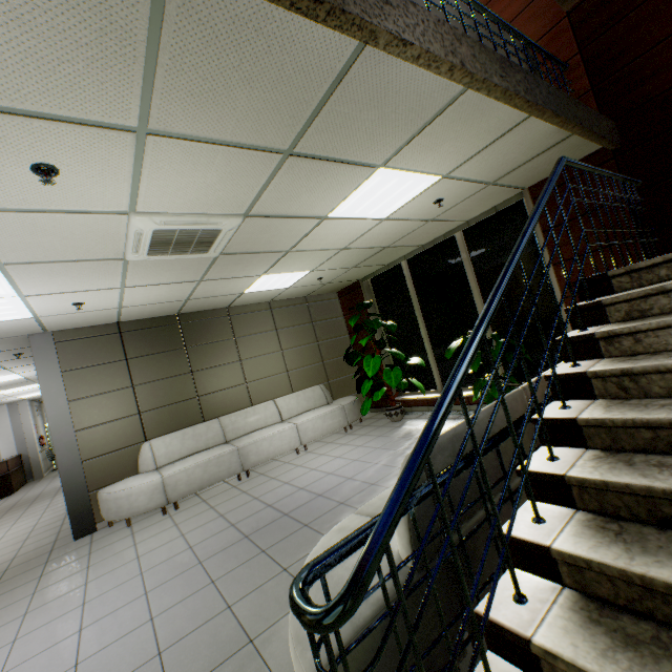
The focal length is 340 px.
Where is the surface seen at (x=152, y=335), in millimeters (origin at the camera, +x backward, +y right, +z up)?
(-6332, -3453, 10)

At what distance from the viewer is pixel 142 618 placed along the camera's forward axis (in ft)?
9.18

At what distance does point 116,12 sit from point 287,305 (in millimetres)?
6703

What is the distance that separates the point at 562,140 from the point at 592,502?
387cm

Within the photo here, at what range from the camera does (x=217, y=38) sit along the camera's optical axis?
5.24 ft

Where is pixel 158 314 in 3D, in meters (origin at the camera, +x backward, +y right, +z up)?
(-6.27, -3.32, 0.40)

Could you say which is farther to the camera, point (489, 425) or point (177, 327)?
point (177, 327)

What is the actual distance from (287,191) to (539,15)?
4.44 m

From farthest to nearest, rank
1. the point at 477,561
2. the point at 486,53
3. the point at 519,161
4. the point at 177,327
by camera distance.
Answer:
1. the point at 177,327
2. the point at 519,161
3. the point at 486,53
4. the point at 477,561

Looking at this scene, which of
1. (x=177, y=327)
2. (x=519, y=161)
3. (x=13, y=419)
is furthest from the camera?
(x=13, y=419)

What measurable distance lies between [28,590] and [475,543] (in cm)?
513

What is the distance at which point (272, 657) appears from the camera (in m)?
2.07

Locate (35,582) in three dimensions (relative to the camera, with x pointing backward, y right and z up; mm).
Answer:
(-4074, -3648, -2986)

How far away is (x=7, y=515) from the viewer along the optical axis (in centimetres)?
839

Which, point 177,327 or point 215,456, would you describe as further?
point 177,327

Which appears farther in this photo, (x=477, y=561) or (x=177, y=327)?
(x=177, y=327)

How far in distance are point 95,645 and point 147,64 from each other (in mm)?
3998

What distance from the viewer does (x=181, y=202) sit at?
2.86 meters

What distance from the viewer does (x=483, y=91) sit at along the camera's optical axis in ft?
7.79

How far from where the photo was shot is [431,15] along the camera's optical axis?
6.55 feet

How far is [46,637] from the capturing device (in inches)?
114

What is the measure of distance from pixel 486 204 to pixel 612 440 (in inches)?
173

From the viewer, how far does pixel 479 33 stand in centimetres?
300
